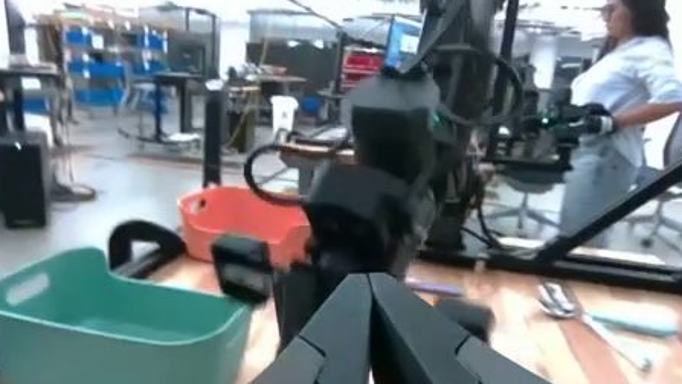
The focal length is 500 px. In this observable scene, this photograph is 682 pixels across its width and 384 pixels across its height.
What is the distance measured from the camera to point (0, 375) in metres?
0.366

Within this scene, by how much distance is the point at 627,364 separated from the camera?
1.640 ft

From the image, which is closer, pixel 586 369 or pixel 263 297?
pixel 263 297

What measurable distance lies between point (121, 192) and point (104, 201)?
0.279m

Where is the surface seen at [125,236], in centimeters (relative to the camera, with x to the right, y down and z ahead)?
(-29.6, 6.2, 66.7)

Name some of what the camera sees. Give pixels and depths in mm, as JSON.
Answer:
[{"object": "teal bin", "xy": [112, 320], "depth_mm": 481}]

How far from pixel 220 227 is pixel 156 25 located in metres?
4.805

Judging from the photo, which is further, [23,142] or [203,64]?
[203,64]

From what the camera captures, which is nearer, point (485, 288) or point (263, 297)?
point (263, 297)

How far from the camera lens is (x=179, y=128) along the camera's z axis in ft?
17.457

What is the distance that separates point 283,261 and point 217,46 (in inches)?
182.54

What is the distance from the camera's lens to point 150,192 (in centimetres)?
418.1

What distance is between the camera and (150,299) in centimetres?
47.8

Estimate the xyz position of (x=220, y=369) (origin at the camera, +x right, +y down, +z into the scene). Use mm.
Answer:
(-93, 137, 372)

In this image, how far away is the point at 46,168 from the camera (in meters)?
3.274

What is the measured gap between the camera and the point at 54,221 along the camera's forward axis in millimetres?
3299

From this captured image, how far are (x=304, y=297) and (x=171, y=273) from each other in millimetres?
395

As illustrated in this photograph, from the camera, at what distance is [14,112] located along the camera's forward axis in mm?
3772
